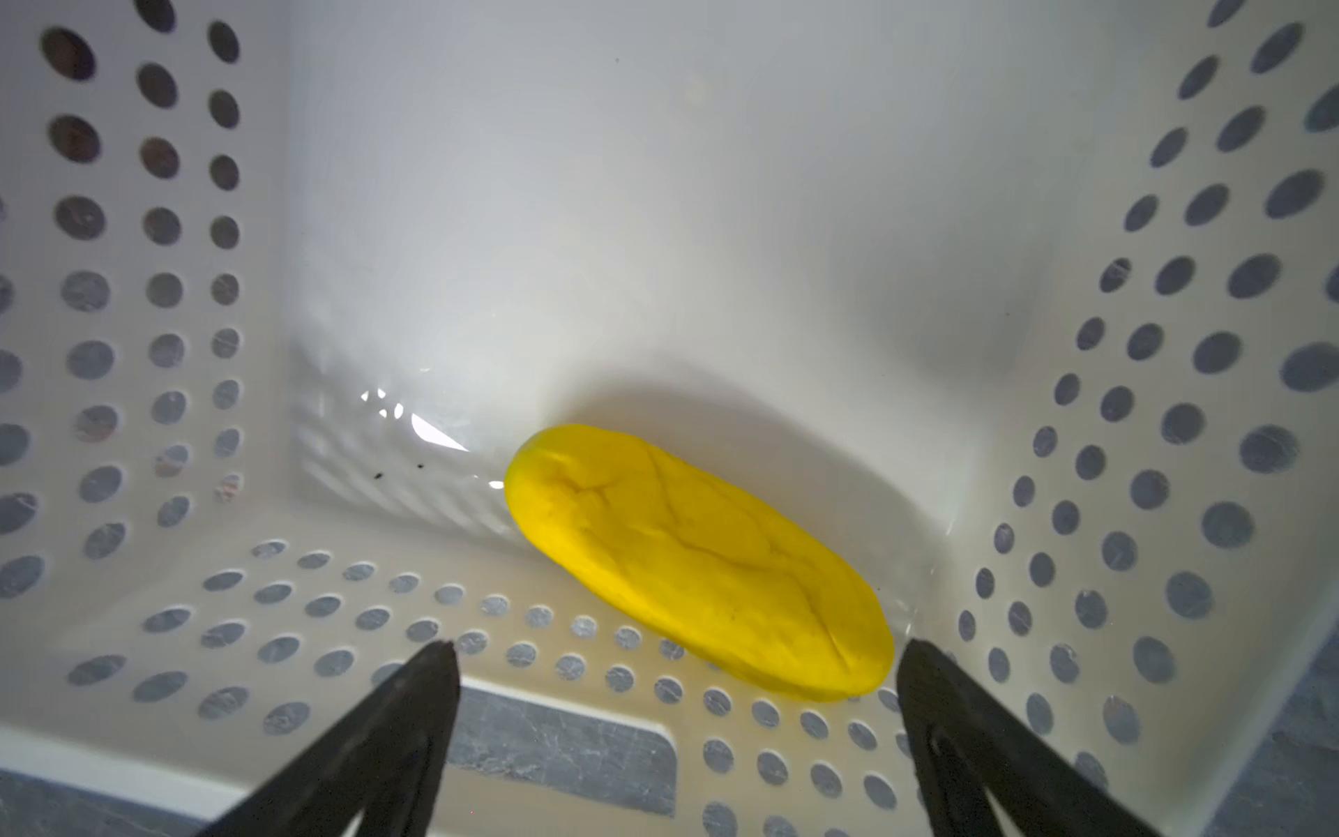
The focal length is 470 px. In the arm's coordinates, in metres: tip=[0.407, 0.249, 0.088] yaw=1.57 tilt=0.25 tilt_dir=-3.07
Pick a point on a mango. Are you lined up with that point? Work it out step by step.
Mango: at (694, 564)
Going straight down, the gripper lands at: (676, 576)
Error right in the picture ≈ 0.005 m
Error up in the picture ≈ 0.002 m
Picture right, in the arm's axes = (cos(yaw), sin(yaw)) = (cos(1.57), sin(1.57)) = (0.001, 1.000)
Picture up, in the arm's axes = (-sin(yaw), cos(yaw)) = (-1.000, 0.001)
Move = error right × picture right + error up × picture up = 0.005 × (0.001, 1.000) + 0.002 × (-1.000, 0.001) = (-0.002, 0.005) m
New position = tip + move = (0.407, 0.249) + (-0.002, 0.005) = (0.405, 0.254) m
Length of the move = √((-0.002)² + 0.005²) = 0.005 m
Lined up (within 0.02 m)? 0.005 < 0.02, so yes
